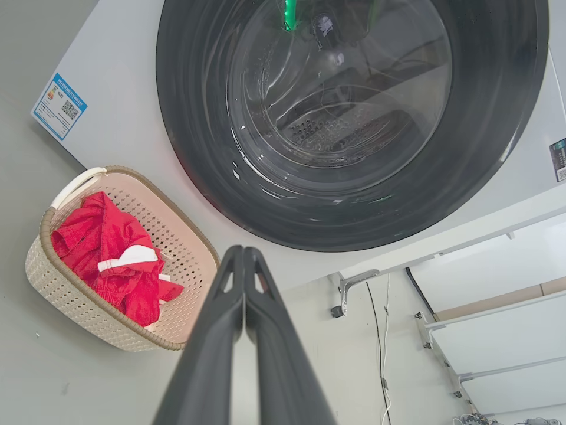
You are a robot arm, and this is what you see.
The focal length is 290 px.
Looking at this photo, what's the depth of the point at 35,39?
Roughly 55.3 centimetres from the viewpoint.

Who's farther from the camera here, the point at 101,173 or the point at 533,56?
It would be the point at 101,173.

depth of the point at 81,260
Maybe 36.4 centimetres.

Guess how far the point at 356,313 is from the lens.
149.5 centimetres, roughly.

Let me check the distance from the point at 101,173 to the point at 533,56.
I get 52.2 centimetres.

Need depth of the point at 214,255 from the camera.
Estimated at 52.3 centimetres.

